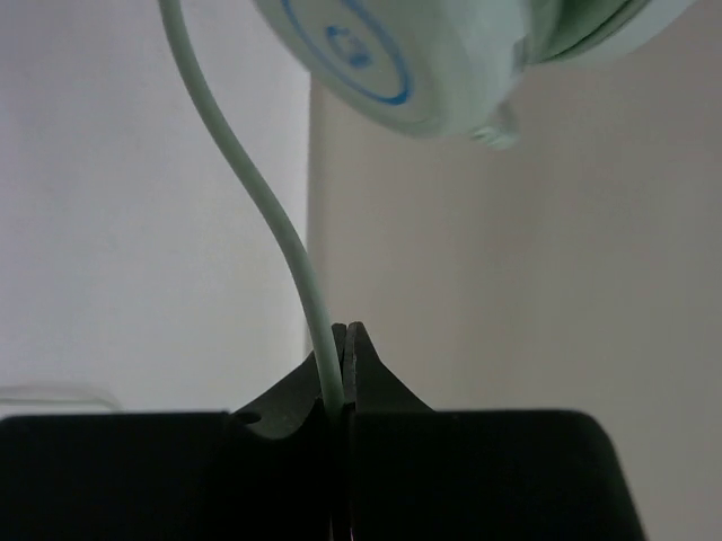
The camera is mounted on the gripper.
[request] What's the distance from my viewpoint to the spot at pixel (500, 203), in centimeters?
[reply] 49.0 centimeters.
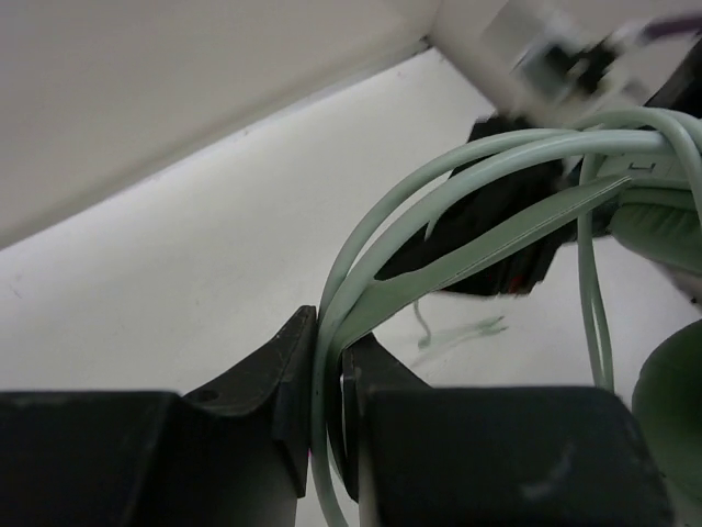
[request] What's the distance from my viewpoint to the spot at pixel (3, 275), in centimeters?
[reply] 52.7 centimeters.
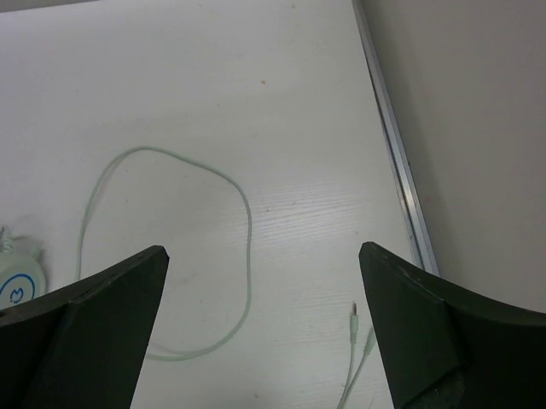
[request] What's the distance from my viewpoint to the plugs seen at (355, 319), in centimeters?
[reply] 41.4 centimeters.
